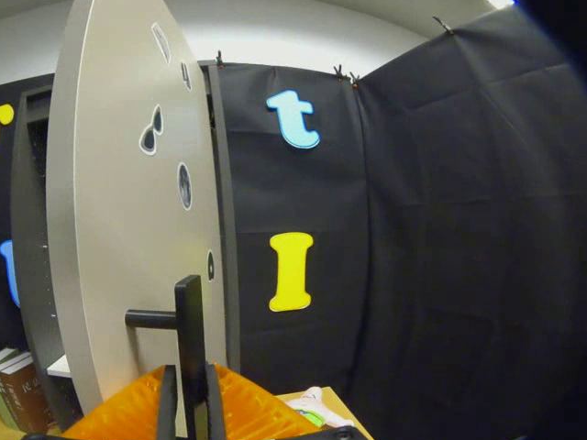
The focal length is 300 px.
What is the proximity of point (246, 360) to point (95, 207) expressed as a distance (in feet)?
3.246

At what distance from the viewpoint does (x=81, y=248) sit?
86 millimetres

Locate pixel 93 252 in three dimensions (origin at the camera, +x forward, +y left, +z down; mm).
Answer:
(94, 77, 15)

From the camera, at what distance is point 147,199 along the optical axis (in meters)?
0.158

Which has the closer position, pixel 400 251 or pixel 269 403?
pixel 269 403

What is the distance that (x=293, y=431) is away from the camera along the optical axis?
73 mm

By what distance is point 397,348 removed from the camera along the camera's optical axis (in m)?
0.993

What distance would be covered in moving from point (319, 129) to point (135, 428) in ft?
3.768

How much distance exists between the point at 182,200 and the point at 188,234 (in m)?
0.035

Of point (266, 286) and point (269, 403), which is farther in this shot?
point (266, 286)

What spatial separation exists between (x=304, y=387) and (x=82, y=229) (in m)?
1.239

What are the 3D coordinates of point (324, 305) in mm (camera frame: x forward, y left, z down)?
(1081, -134, 359)

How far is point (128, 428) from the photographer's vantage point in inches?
2.48

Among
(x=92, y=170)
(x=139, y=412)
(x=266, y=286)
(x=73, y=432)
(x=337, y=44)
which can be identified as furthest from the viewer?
(x=337, y=44)

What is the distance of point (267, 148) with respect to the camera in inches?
39.16

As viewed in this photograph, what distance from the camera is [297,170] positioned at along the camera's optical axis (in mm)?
1044

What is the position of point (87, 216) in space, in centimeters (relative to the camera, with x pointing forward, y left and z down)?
(9.3, 7.9, -0.2)

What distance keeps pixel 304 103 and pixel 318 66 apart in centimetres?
28.5

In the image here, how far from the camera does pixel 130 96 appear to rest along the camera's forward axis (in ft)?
0.476

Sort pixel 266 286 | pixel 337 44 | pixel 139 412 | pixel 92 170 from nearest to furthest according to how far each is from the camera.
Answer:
pixel 139 412
pixel 92 170
pixel 266 286
pixel 337 44

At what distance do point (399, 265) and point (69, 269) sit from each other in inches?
42.77

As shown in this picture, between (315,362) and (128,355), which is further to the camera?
(315,362)

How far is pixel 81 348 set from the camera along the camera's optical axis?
0.079 meters
